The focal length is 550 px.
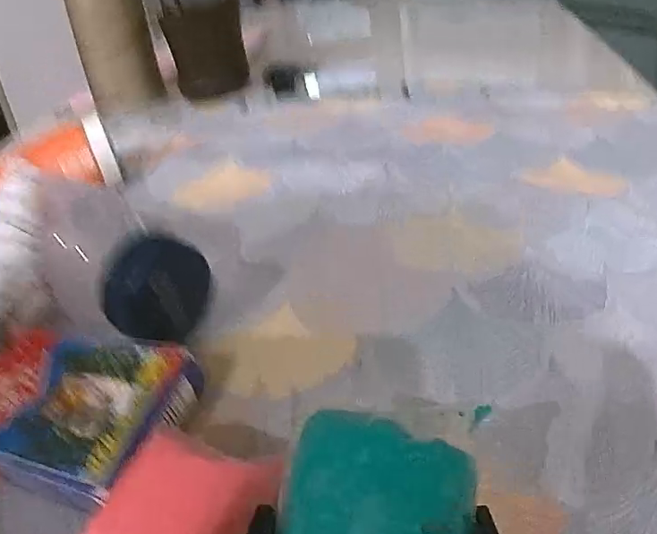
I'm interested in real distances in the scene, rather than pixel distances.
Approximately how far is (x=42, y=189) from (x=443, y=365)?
0.595 feet

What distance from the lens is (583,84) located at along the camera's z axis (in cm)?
41.0

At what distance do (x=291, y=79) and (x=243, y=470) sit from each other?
41.0cm

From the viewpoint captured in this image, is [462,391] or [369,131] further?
[369,131]

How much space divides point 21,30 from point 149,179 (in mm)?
2010

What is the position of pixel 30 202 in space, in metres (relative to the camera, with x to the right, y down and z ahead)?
(-0.126, -0.033, 0.211)

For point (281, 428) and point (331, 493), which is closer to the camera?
point (331, 493)

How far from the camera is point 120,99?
485 mm

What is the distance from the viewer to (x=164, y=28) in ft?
1.520

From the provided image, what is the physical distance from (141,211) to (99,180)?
46 millimetres

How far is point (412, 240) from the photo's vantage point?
0.243 metres

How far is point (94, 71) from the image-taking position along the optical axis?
0.470 meters

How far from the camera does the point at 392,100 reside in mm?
403

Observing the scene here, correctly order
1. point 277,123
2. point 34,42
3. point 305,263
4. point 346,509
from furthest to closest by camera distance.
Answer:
point 34,42 → point 277,123 → point 305,263 → point 346,509

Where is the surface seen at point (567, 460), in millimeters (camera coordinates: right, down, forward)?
(70, 54, 142)

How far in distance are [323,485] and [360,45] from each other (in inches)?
22.26

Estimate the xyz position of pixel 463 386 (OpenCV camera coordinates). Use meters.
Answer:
(0.043, 0.038, 0.171)

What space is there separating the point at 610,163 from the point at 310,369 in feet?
0.715

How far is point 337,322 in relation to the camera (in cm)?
20.5

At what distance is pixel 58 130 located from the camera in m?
0.331

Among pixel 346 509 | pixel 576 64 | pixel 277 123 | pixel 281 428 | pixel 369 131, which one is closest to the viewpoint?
pixel 346 509

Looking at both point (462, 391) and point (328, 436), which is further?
point (462, 391)

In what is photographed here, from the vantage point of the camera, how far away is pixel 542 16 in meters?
0.693
